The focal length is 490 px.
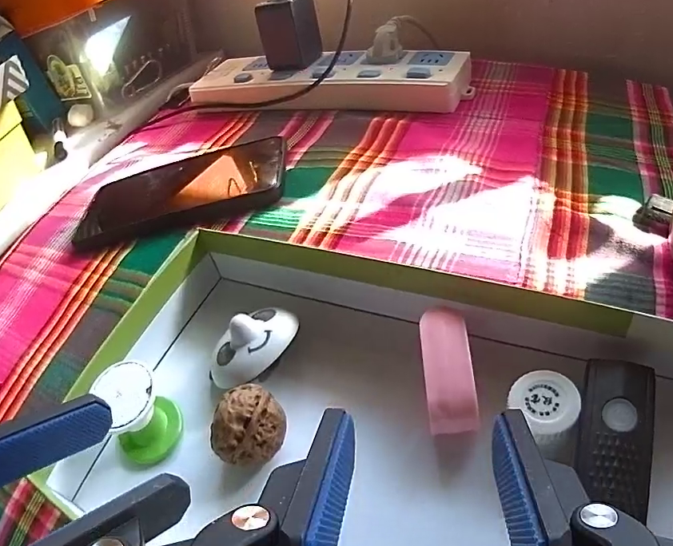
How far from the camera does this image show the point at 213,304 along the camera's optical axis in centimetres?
25.2

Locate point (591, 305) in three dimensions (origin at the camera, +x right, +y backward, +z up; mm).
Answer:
(92, -162, -11)

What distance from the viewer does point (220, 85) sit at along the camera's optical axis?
1.408 ft

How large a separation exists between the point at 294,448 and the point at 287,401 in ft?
0.074

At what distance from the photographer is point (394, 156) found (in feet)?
1.058

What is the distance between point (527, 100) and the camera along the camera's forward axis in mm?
356

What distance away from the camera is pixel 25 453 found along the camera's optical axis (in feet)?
0.420

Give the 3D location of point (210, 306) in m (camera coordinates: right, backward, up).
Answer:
(-0.066, -0.252, -0.017)

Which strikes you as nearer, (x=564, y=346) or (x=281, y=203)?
(x=564, y=346)

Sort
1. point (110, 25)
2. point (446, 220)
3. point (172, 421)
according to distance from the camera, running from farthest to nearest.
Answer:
1. point (110, 25)
2. point (446, 220)
3. point (172, 421)

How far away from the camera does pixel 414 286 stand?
200 mm

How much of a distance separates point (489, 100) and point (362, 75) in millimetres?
103

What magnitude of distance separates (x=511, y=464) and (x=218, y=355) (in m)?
0.142

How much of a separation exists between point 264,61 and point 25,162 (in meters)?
0.281

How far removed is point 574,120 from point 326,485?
0.333m

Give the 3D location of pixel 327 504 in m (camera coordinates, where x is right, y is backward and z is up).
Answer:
(-0.003, -0.088, -0.044)

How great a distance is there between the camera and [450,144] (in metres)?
0.321

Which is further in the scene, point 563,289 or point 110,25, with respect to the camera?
point 110,25

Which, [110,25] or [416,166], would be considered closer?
[416,166]

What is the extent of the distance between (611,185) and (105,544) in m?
0.302

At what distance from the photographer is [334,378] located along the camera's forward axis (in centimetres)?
20.5

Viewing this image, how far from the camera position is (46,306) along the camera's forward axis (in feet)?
0.957

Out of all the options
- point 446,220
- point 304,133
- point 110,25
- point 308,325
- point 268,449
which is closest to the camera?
point 268,449
